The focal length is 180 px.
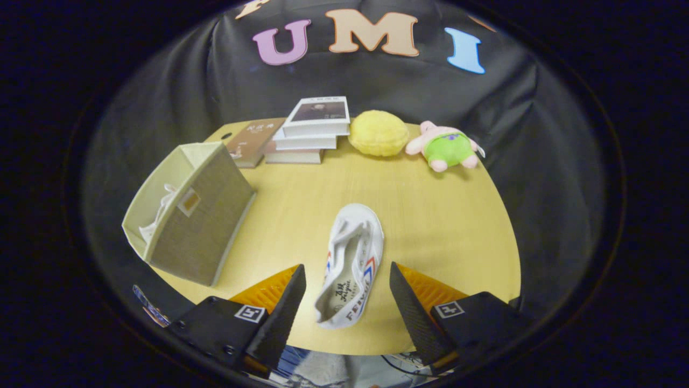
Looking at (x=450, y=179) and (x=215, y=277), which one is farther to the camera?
(x=450, y=179)

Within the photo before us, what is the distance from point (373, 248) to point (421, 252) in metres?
0.113

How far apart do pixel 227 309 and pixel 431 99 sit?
864mm

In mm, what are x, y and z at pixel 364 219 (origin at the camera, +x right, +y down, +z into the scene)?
(24, 34, 279)

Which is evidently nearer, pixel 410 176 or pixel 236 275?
pixel 236 275

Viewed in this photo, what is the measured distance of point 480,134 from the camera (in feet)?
1.968

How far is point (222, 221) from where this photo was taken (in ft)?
0.898

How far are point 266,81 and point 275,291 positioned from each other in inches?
37.95

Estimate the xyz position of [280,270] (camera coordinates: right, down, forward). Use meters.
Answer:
(-0.123, 0.142, 0.275)

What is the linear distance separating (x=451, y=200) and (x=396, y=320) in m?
0.322

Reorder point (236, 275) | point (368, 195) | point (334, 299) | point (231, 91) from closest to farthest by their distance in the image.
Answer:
point (334, 299) < point (236, 275) < point (368, 195) < point (231, 91)

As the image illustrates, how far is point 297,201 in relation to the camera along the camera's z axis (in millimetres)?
371

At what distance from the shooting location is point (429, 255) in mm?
290

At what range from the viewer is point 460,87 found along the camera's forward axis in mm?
459

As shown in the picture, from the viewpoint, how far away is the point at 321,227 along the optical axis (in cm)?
33.5

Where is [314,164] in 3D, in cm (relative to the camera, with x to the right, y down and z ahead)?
(-9.0, -11.0, 44.6)

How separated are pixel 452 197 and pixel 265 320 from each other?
43.9 centimetres

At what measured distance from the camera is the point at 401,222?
13.26 inches

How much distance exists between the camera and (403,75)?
1.680ft

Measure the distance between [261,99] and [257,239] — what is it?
0.837 metres

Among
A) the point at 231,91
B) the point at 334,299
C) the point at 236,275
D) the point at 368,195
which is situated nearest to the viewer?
the point at 334,299

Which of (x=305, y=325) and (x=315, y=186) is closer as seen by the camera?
(x=305, y=325)

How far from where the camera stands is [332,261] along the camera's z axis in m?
0.223
